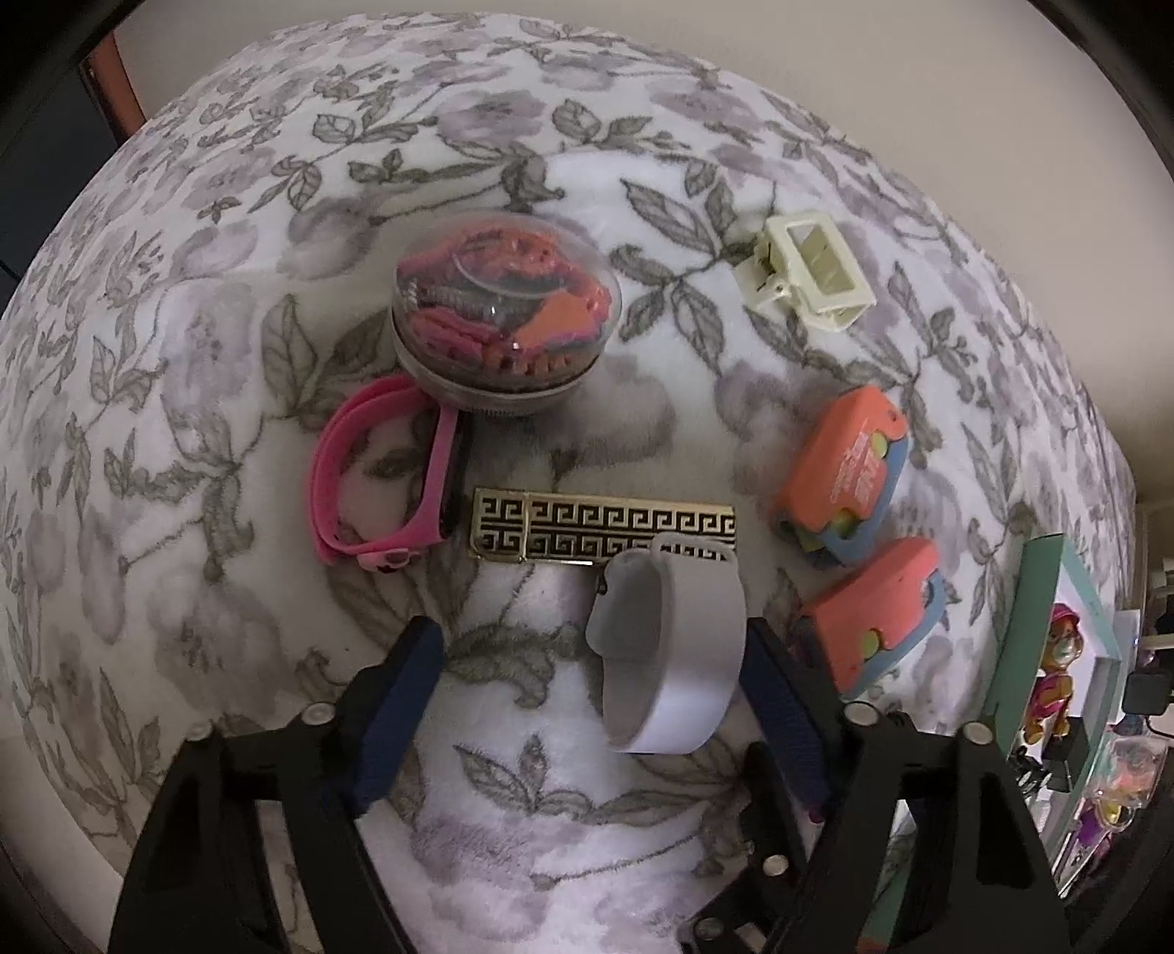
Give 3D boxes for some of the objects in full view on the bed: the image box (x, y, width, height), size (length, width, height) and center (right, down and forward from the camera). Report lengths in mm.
- round clear plastic container: [392, 211, 228, 203], [65, 63, 41], [-25, -50, 132] mm
- orange and blue sharpener: [770, 385, 140, 180], [69, 42, 20], [94, -2, 147] mm

